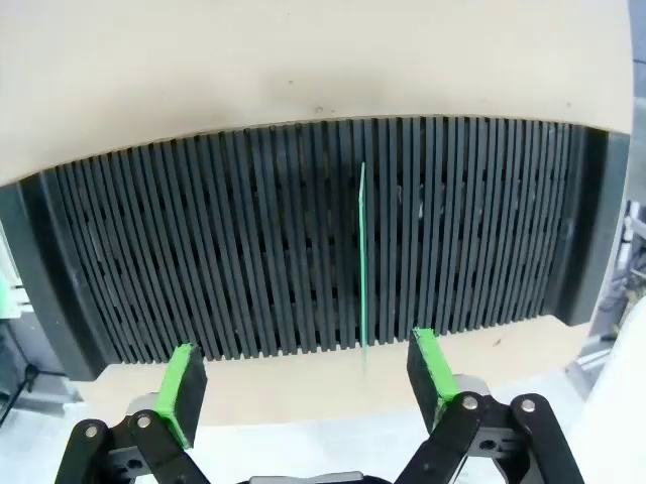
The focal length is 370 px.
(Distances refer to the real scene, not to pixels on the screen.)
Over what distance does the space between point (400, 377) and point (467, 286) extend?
115 millimetres

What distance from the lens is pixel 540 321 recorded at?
327mm

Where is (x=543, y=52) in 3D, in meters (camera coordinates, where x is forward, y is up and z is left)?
(0.217, 0.152, -0.169)

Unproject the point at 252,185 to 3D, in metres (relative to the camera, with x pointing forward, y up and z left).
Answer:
(0.229, 0.042, 0.046)

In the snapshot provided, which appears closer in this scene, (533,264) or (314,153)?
(314,153)

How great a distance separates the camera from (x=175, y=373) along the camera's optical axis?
0.372 ft

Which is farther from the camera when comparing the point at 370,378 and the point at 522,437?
the point at 370,378

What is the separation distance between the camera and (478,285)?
0.27 m

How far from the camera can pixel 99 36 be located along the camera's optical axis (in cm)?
18.9

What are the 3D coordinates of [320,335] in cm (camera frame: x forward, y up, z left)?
(28.0, -6.6, 0.3)

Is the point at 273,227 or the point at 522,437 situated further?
the point at 273,227

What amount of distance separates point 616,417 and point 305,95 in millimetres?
764

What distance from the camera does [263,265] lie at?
25.3 cm

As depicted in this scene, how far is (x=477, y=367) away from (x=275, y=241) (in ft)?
0.82

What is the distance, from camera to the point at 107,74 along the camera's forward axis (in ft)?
0.66

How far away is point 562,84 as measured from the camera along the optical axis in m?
0.23

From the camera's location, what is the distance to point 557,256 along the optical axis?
10.50 inches

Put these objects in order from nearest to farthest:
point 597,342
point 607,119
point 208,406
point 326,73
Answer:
1. point 326,73
2. point 607,119
3. point 208,406
4. point 597,342

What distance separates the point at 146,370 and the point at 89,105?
0.23 metres

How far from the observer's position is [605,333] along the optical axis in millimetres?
1583

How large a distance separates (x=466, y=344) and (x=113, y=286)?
0.31 metres

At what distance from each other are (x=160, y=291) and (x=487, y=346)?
299mm

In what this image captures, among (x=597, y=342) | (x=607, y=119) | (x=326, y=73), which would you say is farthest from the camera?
(x=597, y=342)
